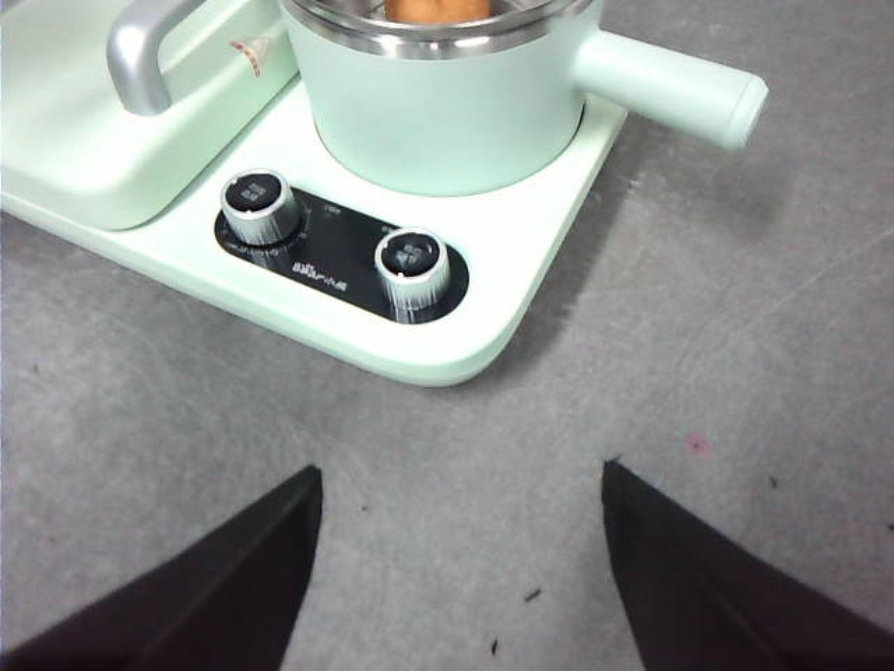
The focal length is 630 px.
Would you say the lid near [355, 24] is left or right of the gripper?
left
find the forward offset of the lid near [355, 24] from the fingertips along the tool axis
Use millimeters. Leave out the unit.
181
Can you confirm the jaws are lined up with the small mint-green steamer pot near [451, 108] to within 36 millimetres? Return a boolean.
false
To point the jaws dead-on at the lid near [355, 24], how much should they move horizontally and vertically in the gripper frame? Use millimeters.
left 42, then up 96
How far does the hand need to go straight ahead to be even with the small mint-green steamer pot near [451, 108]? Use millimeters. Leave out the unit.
192
